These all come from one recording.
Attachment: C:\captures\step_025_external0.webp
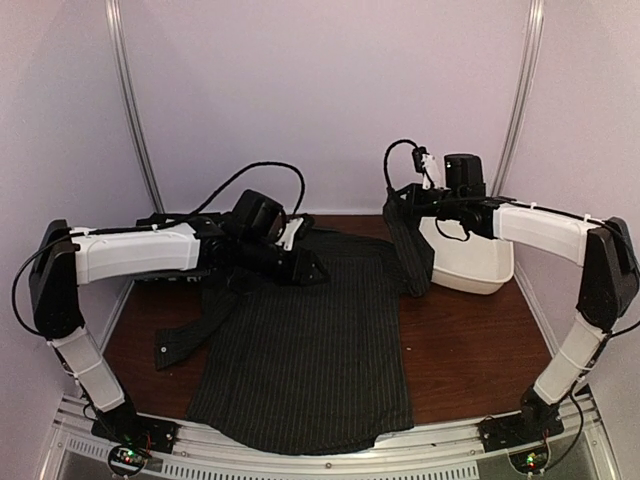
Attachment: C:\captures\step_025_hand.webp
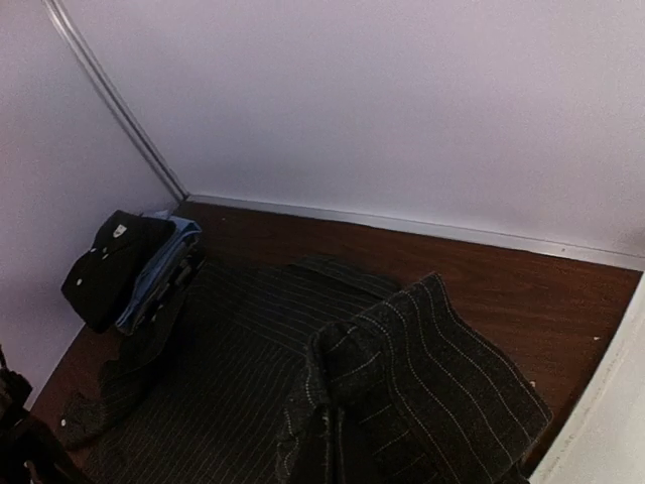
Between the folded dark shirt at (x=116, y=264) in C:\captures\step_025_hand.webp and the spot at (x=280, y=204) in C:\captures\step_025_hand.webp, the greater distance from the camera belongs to the spot at (x=280, y=204) in C:\captures\step_025_hand.webp.
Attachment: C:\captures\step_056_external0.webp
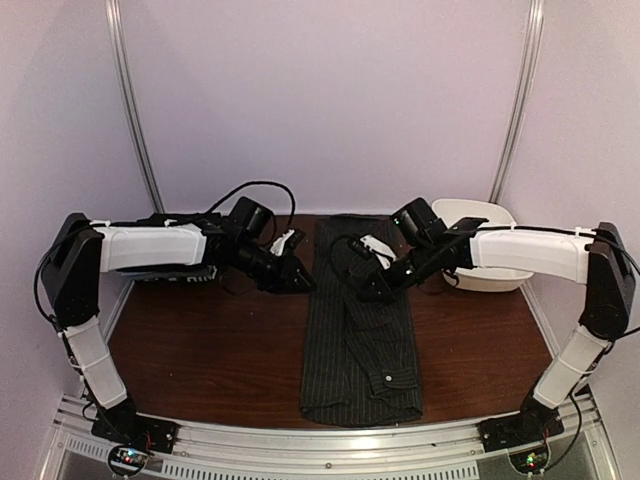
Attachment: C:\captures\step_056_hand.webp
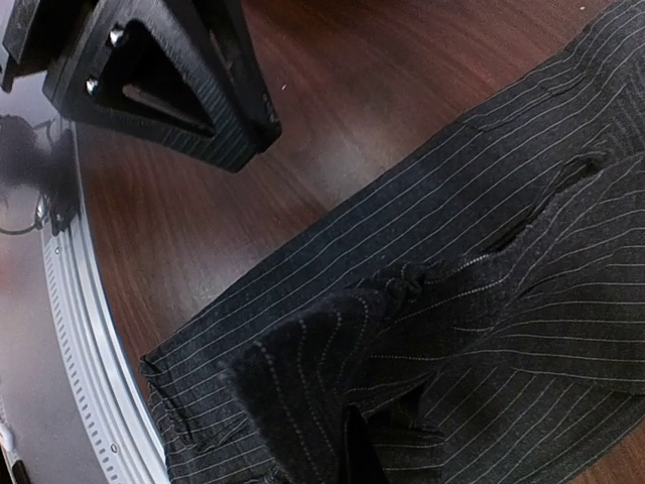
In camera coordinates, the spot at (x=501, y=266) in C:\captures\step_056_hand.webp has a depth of 18 cm.
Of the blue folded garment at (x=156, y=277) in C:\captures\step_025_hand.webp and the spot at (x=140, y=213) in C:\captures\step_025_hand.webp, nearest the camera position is the blue folded garment at (x=156, y=277) in C:\captures\step_025_hand.webp.
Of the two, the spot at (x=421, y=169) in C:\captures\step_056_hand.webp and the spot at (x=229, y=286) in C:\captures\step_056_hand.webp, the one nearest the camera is the spot at (x=421, y=169) in C:\captures\step_056_hand.webp.
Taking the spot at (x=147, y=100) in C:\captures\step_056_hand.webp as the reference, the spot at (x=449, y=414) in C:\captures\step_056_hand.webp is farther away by 4 cm.
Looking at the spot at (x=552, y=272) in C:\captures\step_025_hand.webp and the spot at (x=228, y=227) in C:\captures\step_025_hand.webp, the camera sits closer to the spot at (x=552, y=272) in C:\captures\step_025_hand.webp.
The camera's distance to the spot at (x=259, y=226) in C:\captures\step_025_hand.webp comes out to 60 cm.
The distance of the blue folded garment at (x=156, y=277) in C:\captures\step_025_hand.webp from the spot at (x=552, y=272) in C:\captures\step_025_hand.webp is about 57 cm.
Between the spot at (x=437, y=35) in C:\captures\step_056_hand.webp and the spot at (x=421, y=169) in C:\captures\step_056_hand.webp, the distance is 14 cm.
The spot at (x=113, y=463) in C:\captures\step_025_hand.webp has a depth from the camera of 35 cm.
